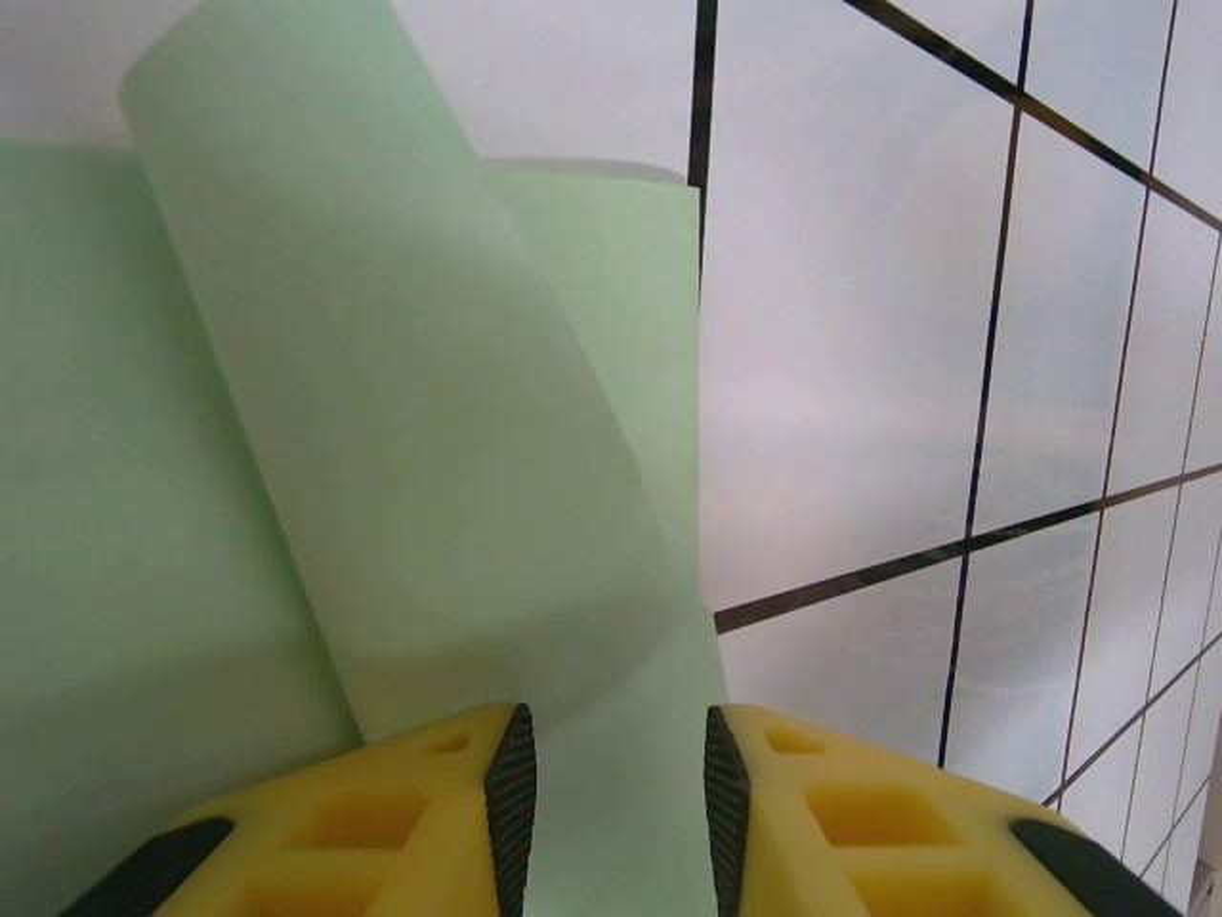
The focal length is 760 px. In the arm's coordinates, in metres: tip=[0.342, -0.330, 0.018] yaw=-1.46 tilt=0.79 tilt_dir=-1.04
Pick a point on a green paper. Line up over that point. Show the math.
Green paper: at (478, 535)
Spot straight below the gripper: (540, 693)
Offset right in the picture ≈ -0.009 m
Offset up in the picture ≈ 0.024 m
Picture right, in the arm's axes = (cos(yaw), sin(yaw)) = (cos(-1.46), sin(-1.46)) = (0.111, -0.994)
Picture up, in the arm's axes = (-sin(yaw), cos(yaw)) = (0.994, 0.111)
Move = offset right · picture right + offset up · picture up = -0.009 · (0.111, -0.994) + 0.024 · (0.994, 0.111) = (0.023, 0.012) m
Target = tip + move = (0.342, -0.330) + (0.023, 0.012) = (0.365, -0.318) m
Length of the move = √(0.023² + 0.012²) = 0.026 m
Lined up to begin with (within 0.02 m)? 0.026 ≥ 0.02, so no
